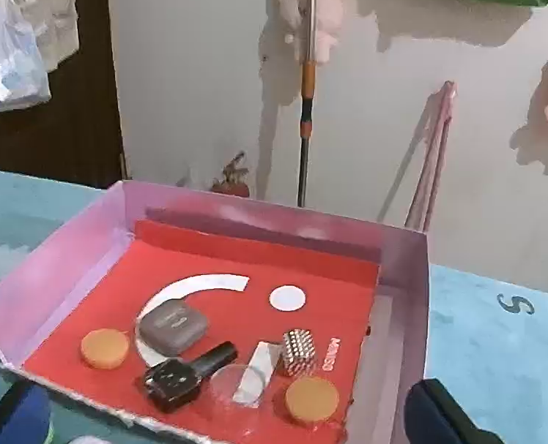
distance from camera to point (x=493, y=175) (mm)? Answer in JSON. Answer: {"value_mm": 1236}
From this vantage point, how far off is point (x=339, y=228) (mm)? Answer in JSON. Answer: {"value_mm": 409}
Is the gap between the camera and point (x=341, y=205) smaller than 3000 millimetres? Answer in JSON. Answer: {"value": true}
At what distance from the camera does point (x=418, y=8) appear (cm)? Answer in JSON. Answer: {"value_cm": 106.4}
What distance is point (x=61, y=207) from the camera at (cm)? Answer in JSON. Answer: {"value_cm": 53.2}
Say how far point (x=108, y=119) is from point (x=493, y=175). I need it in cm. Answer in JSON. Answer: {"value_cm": 126.2}
